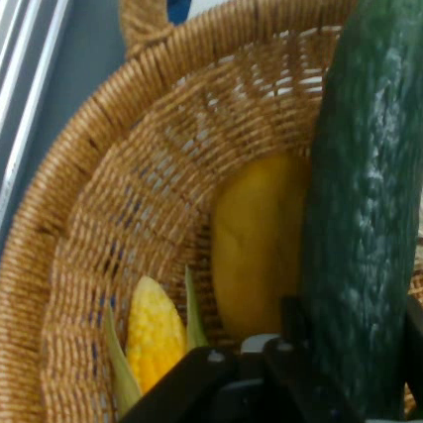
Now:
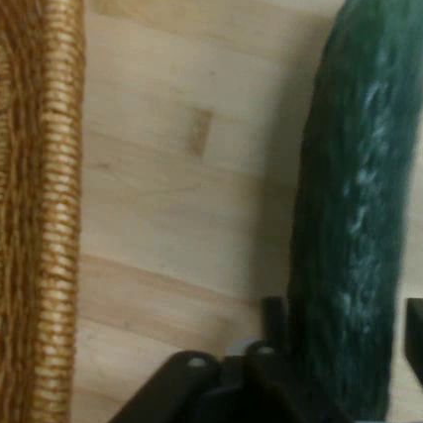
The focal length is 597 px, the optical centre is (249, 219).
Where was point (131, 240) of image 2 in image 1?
out of view
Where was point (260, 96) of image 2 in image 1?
out of view
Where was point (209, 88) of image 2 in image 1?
out of view
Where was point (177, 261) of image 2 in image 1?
out of view
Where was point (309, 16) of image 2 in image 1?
out of view
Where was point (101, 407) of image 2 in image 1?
out of view
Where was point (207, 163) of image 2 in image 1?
out of view
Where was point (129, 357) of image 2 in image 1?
out of view
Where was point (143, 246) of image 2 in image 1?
out of view
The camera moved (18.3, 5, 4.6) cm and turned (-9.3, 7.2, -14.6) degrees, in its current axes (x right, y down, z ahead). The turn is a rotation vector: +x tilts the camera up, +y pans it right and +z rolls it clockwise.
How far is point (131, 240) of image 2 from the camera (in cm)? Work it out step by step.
Match in image 1: out of view, so can't triangulate
Estimated depth: about 25.0 cm
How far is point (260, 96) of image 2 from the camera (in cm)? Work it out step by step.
Match in image 1: out of view, so can't triangulate
Estimated depth: about 25.7 cm
